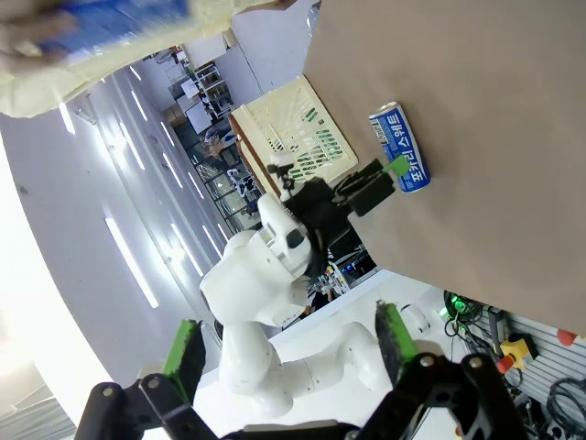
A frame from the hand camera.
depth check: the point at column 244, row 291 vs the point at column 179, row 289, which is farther The point at column 179, row 289, it's more distant.
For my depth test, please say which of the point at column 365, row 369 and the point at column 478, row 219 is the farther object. The point at column 365, row 369 lies farther out.
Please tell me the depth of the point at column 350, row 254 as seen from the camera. It's about 379.2 centimeters away.
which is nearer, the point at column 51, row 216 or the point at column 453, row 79 Closer: the point at column 453, row 79
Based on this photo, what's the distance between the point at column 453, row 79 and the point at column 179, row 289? That's roughly 448.8 centimeters.
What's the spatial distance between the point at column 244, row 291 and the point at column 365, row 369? About 58.4 centimeters, straight-line.
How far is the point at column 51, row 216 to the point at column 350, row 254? approx 314.0 centimeters
